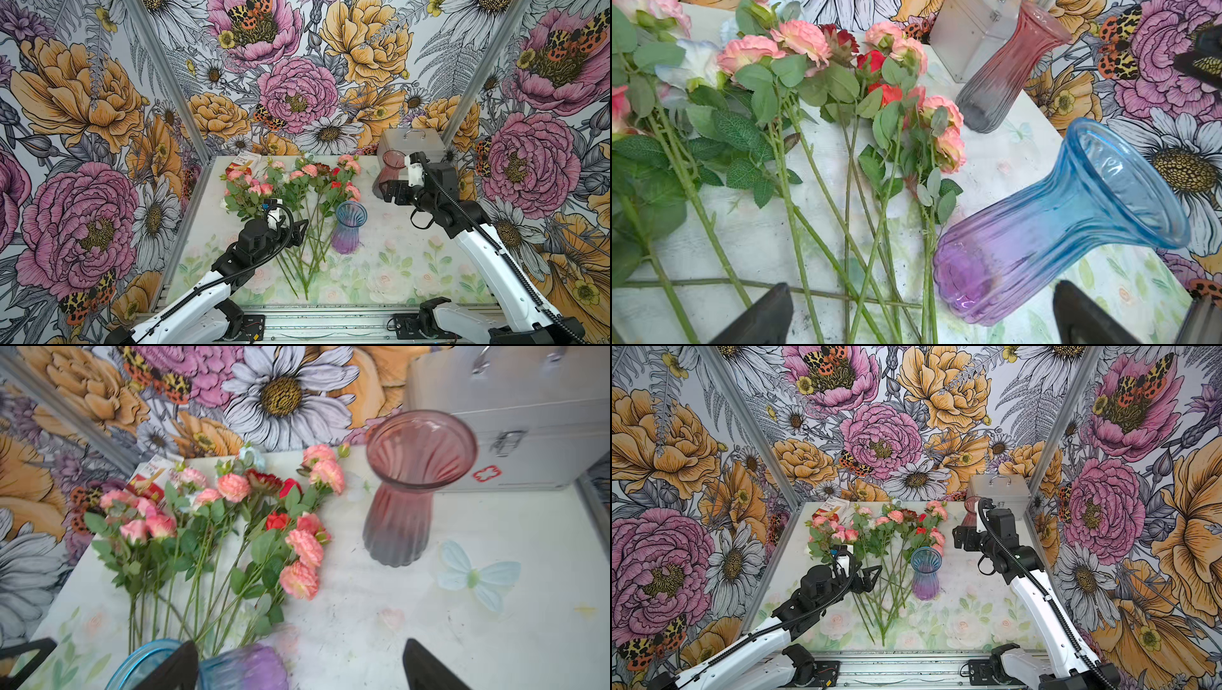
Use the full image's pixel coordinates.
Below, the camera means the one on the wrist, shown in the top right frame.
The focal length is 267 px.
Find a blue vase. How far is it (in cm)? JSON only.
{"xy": [1048, 221], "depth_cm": 20.8}
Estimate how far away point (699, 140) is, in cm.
28.2
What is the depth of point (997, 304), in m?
0.254
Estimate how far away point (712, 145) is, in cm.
28.5
